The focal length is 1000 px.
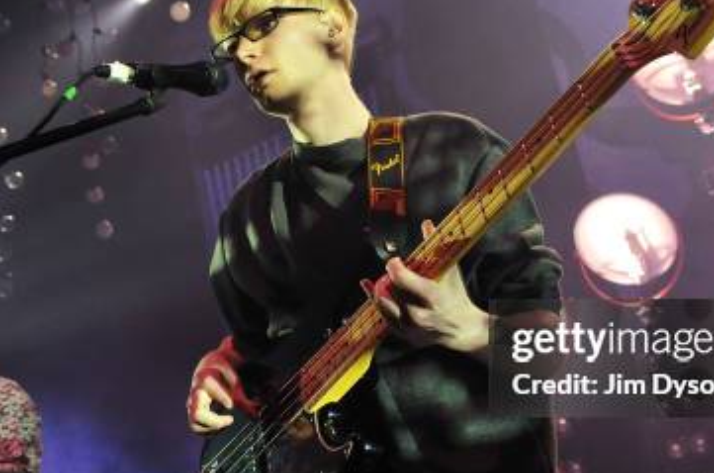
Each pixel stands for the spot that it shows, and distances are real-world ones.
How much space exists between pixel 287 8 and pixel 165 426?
2.49 meters

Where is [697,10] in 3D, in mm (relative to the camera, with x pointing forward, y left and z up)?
(2273, -780, 517)

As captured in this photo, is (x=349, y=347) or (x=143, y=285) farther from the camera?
(x=143, y=285)

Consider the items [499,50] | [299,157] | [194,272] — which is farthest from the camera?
[194,272]

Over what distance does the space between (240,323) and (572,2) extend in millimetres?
1957

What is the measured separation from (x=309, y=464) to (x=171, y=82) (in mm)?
1126

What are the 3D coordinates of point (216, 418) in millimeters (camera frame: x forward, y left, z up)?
(3137, 437, -566)

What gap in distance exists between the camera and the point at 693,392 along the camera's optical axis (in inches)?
110

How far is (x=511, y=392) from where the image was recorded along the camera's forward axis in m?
2.81

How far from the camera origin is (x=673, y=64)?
3.97 m

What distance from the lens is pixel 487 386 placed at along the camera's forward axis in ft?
9.30

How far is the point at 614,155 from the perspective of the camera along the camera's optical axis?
406 cm

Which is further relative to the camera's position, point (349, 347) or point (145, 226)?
point (145, 226)

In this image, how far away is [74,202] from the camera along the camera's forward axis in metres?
5.38

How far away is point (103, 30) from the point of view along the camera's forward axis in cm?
546

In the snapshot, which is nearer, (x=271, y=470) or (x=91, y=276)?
(x=271, y=470)

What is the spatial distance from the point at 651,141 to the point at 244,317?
5.89ft

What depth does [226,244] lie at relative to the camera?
3.52 meters

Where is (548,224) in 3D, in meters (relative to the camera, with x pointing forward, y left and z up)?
(4.01, -0.77, 0.05)

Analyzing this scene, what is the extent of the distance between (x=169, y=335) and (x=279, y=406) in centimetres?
228

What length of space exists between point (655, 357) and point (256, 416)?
1166 millimetres

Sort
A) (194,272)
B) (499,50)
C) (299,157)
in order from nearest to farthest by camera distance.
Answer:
(299,157), (499,50), (194,272)

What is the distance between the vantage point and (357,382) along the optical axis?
2.86 metres
